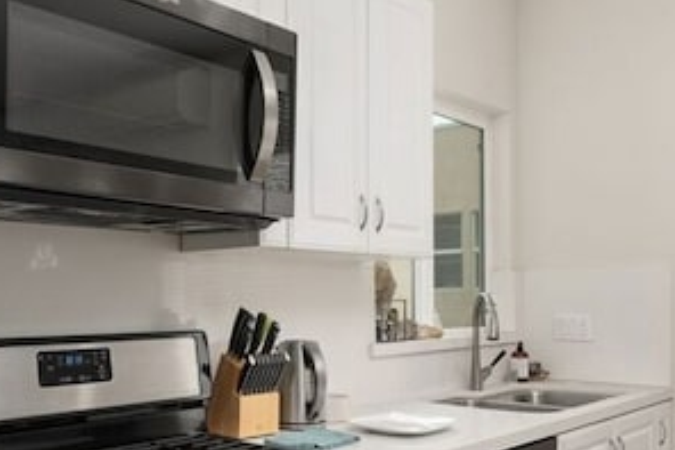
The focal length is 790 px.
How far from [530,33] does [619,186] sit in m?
0.82

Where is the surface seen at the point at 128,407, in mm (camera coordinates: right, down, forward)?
(-475, 415, 1751)

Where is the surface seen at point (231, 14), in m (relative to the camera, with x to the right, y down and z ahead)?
(-0.22, -0.43, 1.66)

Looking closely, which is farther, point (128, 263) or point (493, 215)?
point (493, 215)

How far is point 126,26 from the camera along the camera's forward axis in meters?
1.46

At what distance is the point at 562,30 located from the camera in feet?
11.7

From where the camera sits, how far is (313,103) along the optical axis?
2.07 m

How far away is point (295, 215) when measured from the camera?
77.2 inches

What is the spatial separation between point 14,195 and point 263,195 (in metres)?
0.57

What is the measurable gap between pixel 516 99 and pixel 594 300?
38.0 inches

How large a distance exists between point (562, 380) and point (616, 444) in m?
0.78

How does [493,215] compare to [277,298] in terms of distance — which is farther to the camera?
[493,215]

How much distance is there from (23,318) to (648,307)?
2451 mm

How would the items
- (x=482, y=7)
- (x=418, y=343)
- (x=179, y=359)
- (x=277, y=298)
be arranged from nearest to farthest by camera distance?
(x=179, y=359), (x=277, y=298), (x=418, y=343), (x=482, y=7)

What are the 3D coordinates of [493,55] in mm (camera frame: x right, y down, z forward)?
(663, -715, 3493)

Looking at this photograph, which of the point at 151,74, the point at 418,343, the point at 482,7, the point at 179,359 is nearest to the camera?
the point at 151,74

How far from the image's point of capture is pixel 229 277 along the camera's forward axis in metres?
2.18

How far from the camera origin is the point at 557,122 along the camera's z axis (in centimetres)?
353

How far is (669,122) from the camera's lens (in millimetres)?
3226

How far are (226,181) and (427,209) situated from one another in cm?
97

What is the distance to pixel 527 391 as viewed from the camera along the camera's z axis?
3.10 metres

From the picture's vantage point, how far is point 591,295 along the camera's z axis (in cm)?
336

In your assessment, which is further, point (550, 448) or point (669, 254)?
point (669, 254)
